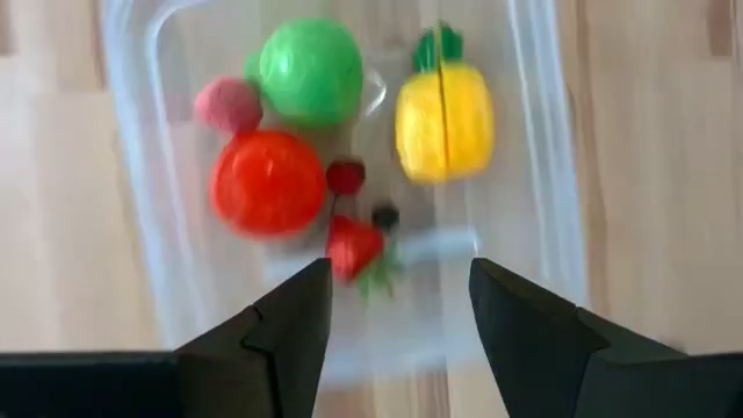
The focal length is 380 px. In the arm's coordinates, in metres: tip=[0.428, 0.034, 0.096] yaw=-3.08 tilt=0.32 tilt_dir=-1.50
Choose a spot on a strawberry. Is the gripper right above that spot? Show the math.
Strawberry: at (351, 246)
Going straight down, the gripper lands at: (393, 239)
Error right in the picture ~ -0.023 m
Error up in the picture ~ -0.002 m
Picture right, in the arm's axes = (cos(yaw), sin(yaw)) = (cos(-3.08), sin(-3.08)) = (-0.998, -0.062)
Picture up, in the arm's axes = (-sin(yaw), cos(yaw)) = (0.062, -0.998)
Move = error right * picture right + error up * picture up = -0.023 * (-0.998, -0.062) + (-0.002) * (0.062, -0.998) = (0.023, 0.003) m
New position = tip + move = (0.428, 0.034) + (0.023, 0.003) = (0.451, 0.037) m
Distance to move = sqrt(0.023**2 + 0.003**2) = 0.023 m
Lined up (within 0.02 m)? 0.023 >= 0.02, so no
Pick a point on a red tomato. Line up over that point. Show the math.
Red tomato: at (268, 179)
Going straight down, the gripper lands at: (393, 239)
Error right in the picture ~ -0.058 m
Error up in the picture ~ 0.032 m
Picture right, in the arm's axes = (cos(yaw), sin(yaw)) = (cos(-3.08), sin(-3.08)) = (-0.998, -0.062)
Picture up, in the arm's axes = (-sin(yaw), cos(yaw)) = (0.062, -0.998)
Move = error right * picture right + error up * picture up = -0.058 * (-0.998, -0.062) + 0.032 * (0.062, -0.998) = (0.060, -0.028) m
New position = tip + move = (0.428, 0.034) + (0.060, -0.028) = (0.488, 0.006) m
Distance to move = sqrt(0.060**2 + (-0.028)**2) = 0.066 m
Lined up before the move (within 0.02 m)? 0.066 >= 0.02, so no
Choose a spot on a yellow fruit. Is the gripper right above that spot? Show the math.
Yellow fruit: at (444, 116)
Going straight down, the gripper lands at: (393, 239)
Error right in the picture ~ 0.021 m
Error up in the picture ~ 0.060 m
Picture right, in the arm's axes = (cos(yaw), sin(yaw)) = (cos(-3.08), sin(-3.08)) = (-0.998, -0.062)
Picture up, in the arm's axes = (-sin(yaw), cos(yaw)) = (0.062, -0.998)
Move = error right * picture right + error up * picture up = 0.021 * (-0.998, -0.062) + 0.060 * (0.062, -0.998) = (-0.017, -0.061) m
New position = tip + move = (0.428, 0.034) + (-0.017, -0.061) = (0.411, -0.027) m
Distance to move = sqrt((-0.017)**2 + (-0.061)**2) = 0.063 m
Lined up (within 0.02 m)? 0.063 >= 0.02, so no
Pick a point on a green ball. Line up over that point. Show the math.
Green ball: at (308, 70)
Going straight down, the gripper lands at: (393, 239)
Error right in the picture ~ -0.039 m
Error up in the picture ~ 0.080 m
Picture right, in the arm's axes = (cos(yaw), sin(yaw)) = (cos(-3.08), sin(-3.08)) = (-0.998, -0.062)
Picture up, in the arm's axes = (-sin(yaw), cos(yaw)) = (0.062, -0.998)
Move = error right * picture right + error up * picture up = -0.039 * (-0.998, -0.062) + 0.080 * (0.062, -0.998) = (0.044, -0.077) m
New position = tip + move = (0.428, 0.034) + (0.044, -0.077) = (0.472, -0.043) m
Distance to move = sqrt(0.044**2 + (-0.077)**2) = 0.089 m
Lined up before the move (within 0.02 m)? 0.089 >= 0.02, so no
